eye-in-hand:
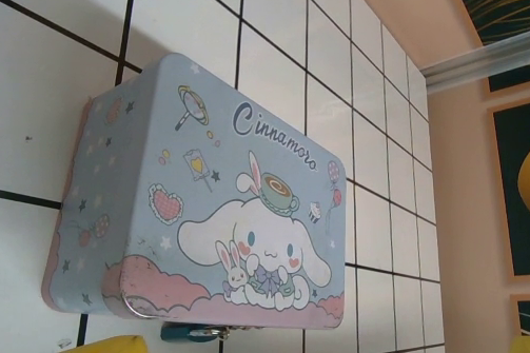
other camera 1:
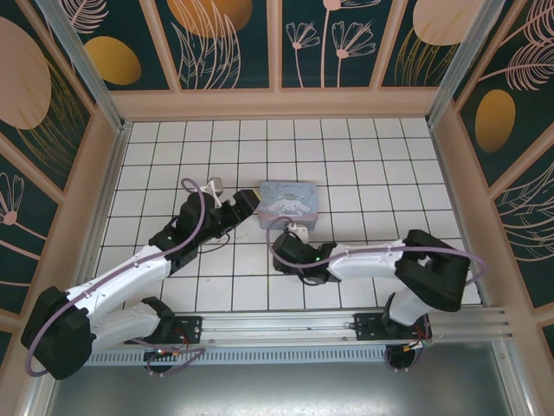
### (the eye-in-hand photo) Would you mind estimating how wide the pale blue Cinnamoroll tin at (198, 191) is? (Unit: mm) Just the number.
181

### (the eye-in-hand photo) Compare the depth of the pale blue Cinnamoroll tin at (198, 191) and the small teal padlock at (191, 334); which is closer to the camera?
pale blue Cinnamoroll tin

